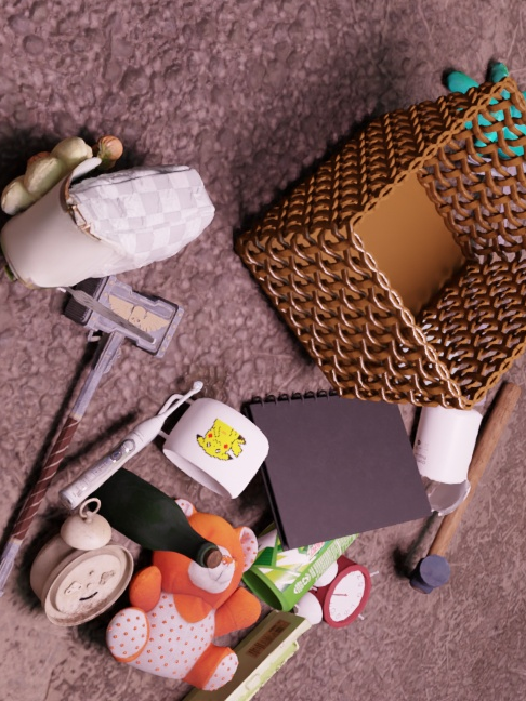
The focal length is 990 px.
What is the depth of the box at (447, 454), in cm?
129.4
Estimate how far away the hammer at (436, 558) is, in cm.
135.9
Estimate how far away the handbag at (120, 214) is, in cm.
85.7
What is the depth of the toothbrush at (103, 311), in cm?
83.0
